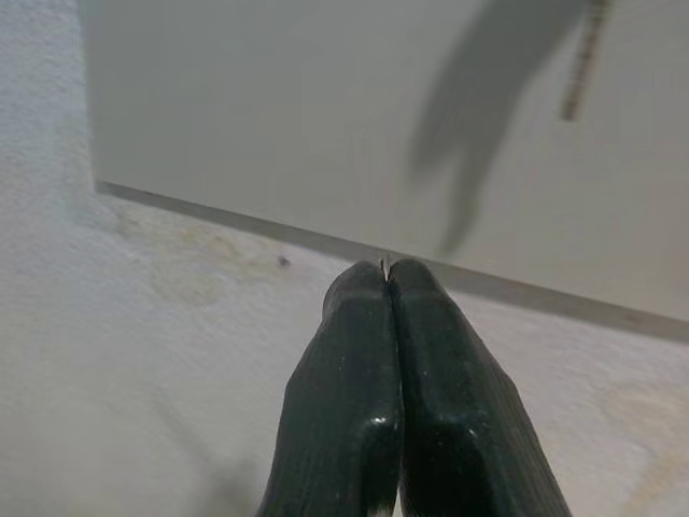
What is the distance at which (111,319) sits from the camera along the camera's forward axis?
0.241m

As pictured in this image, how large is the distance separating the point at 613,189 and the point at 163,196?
0.179 metres

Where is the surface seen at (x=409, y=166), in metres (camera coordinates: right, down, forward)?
(0.023, -0.031, 0.157)

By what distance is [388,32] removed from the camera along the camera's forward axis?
14.1cm

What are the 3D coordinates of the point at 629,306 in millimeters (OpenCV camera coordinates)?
(102, 19, 155)

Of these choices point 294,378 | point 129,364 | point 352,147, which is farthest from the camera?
point 129,364

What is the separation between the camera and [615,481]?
18.8 cm

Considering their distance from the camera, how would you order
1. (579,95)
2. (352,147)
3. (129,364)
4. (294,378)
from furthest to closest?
(129,364) > (352,147) > (579,95) > (294,378)

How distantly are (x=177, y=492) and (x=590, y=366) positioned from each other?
0.263m

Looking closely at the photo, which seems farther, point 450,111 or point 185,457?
point 185,457

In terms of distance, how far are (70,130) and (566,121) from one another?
20.5 centimetres

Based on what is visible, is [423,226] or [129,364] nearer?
[423,226]

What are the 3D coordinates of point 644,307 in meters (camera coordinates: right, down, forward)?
(0.106, 0.019, 0.154)

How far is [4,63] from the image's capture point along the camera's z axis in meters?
0.192

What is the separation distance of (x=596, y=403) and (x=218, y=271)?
0.173 m

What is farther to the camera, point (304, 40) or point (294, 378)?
point (304, 40)

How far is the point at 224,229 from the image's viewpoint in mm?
195

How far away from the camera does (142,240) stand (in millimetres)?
212

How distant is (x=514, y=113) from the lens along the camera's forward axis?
0.460 feet

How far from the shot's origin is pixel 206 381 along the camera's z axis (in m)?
0.238

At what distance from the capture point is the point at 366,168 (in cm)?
16.2

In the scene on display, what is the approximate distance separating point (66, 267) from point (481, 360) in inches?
9.53

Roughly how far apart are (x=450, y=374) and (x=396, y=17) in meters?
0.120
